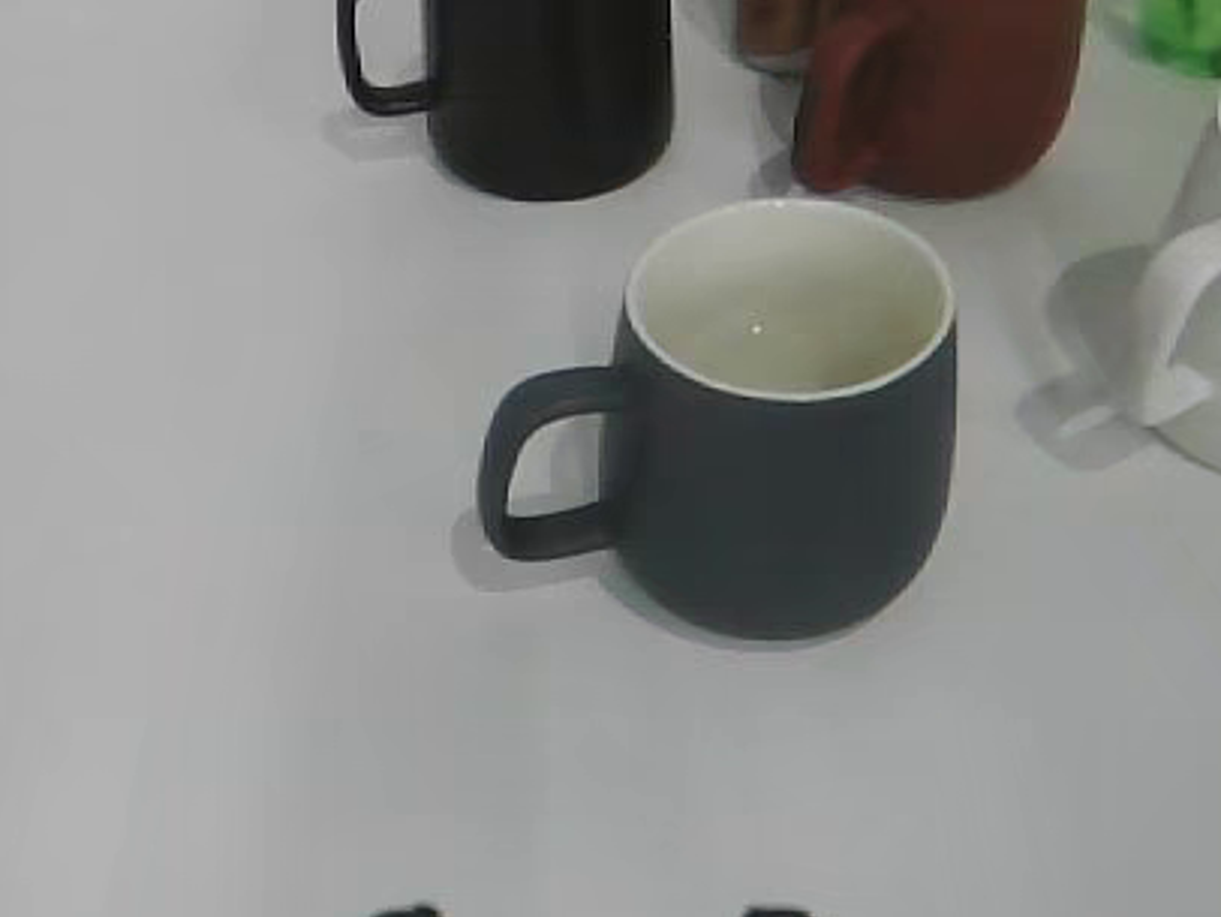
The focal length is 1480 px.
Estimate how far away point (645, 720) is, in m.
0.361
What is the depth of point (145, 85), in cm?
58.7
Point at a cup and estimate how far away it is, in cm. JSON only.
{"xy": [774, 398], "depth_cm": 31.6}
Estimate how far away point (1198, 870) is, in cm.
32.6
